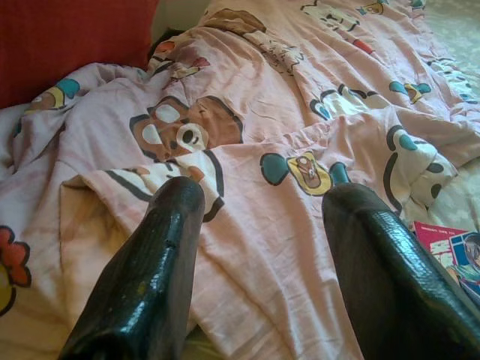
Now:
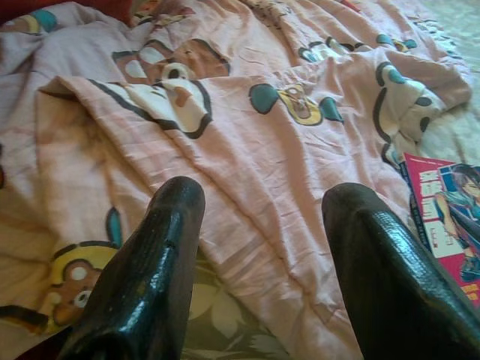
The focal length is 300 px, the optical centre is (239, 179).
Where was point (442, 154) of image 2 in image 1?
[455, 218]
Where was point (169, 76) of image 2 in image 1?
[183, 137]
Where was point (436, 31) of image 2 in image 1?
[451, 71]
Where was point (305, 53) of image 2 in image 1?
[317, 106]
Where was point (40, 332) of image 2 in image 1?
out of view
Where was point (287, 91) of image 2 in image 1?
[298, 161]
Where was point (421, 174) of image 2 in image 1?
[431, 245]
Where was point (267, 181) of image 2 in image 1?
[276, 262]
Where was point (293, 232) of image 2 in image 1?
[301, 316]
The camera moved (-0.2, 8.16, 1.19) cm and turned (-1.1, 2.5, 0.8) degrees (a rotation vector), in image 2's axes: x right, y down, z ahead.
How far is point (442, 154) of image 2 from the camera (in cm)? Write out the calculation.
Same point in image 1: (455, 218)
Lens distortion: too large to triangulate
Estimated depth: about 44.5 cm
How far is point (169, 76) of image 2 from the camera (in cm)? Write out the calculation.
Same point in image 1: (183, 137)
Lens distortion: small
Without the rotation = (183, 137) rotated by (1.1, -2.5, -0.8) degrees = (169, 132)
Disparity in y = 132 - 76 = 56 px
Pixels from centre = 132 - 179 = -47 px
Depth = (focal length * move down - pixels from centre * move ahead) / disparity = (300 * 8.16 - (-47) * 1.19) / 56 = (2448 - (-55.93)) / 56 = 2503.93 / 56 = 44.7 cm
